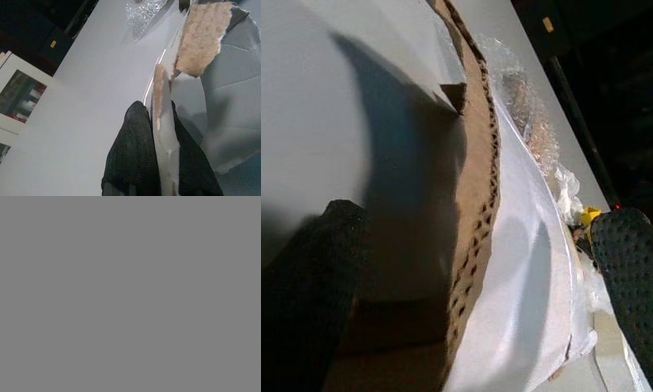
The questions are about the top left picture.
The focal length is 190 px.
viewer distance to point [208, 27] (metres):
0.062
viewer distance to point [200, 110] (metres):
0.138
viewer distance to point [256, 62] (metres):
0.080
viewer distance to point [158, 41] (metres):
0.252
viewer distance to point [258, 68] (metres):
0.081
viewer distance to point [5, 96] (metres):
0.936
